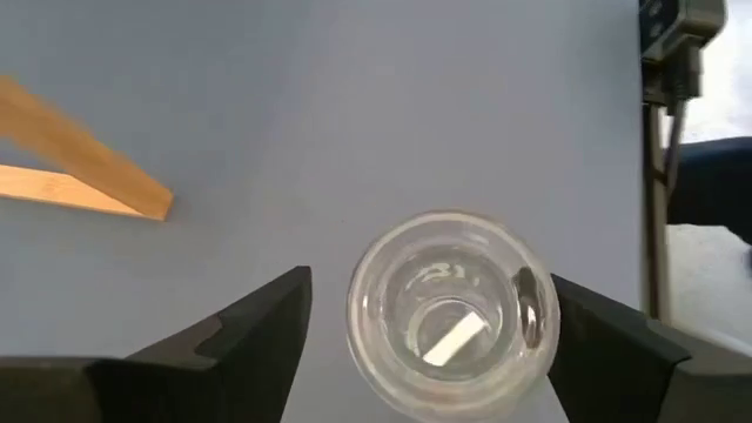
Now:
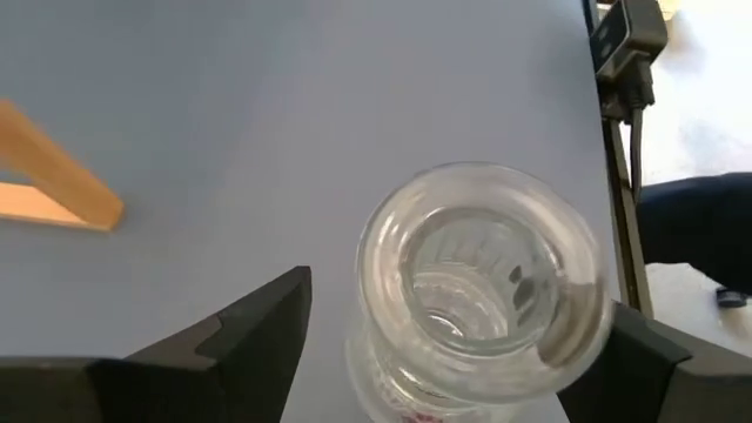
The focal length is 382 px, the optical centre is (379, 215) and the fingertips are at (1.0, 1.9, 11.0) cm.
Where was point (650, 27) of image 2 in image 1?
[705, 8]
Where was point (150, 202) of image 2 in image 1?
[196, 192]
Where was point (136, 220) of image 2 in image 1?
[186, 210]
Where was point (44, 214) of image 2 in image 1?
[99, 204]
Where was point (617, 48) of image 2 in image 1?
[667, 31]
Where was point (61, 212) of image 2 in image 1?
[113, 202]
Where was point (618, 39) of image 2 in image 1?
[670, 19]
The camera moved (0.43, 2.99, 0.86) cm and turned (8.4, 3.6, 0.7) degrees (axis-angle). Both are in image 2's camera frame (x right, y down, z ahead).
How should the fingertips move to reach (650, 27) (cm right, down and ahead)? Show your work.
Match in image 1: (705, 8)
Lens distortion: small
With the camera's turn undone = (705, 8) rotated by (-8.4, -3.6, -0.7) degrees = (645, 80)
Parallax in y = 80 - 27 = 53 px
Pixels from centre = 80 - 215 = -135 px
Depth = (focal length · move down - pixels from centre · move ahead) / parallax = (382 · 2.99 - (-135) · 0.86) / 53 = (1142.18 - (-116.1)) / 53 = 1258.28 / 53 = 23.7 cm
Right of the camera ≈ 17.1 cm
Down from the camera ≈ -11.8 cm
From the fingertips = (right, down, depth) - fingertips = (17.1, -11.8, 23.7) - (1.0, 1.9, 11.0) = (16.1, -13.7, 12.7) cm
If I closed now, would that point be between the fingertips? no
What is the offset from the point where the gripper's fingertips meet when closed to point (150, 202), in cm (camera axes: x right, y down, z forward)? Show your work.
Match in image 1: (196, 192)
Lens distortion: small
With the camera's turn undone = (196, 192) rotated by (-8.4, -3.6, -0.7) degrees = (165, 251)
Parallax in y = 251 - 202 = 49 px
Pixels from centre = 251 - 215 = 36 px
Depth = (focal length · move down - pixels from centre · move ahead) / parallax = (382 · 2.99 - 36 · 0.86) / 49 = (1142.18 - 30.96) / 49 = 1111.22 / 49 = 22.7 cm
Right of the camera = (x - centre x) · depth / focal length = (150 - 379) · 22.7 / 382 = -13.6 cm
Down from the camera = (y - centre y) · depth / focal length = (202 - 215) · 22.7 / 382 = -0.8 cm
From the fingertips = (right, down, depth) - fingertips = (-13.6, -0.8, 22.7) - (1.0, 1.9, 11.0) = (-14.6, -2.7, 11.7) cm
If I closed now, would that point be between the fingertips? no
